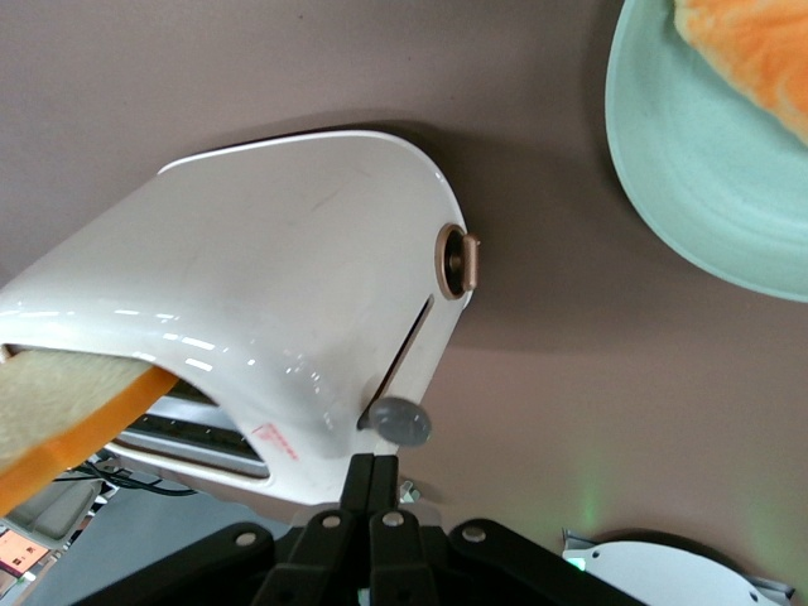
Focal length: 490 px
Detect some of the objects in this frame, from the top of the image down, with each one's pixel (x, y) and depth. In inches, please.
bread slice: [759, 47], 6.1 in
mint green plate: [713, 174], 8.4 in
white toaster: [291, 285], 7.0 in
bread slice: [58, 409], 7.4 in

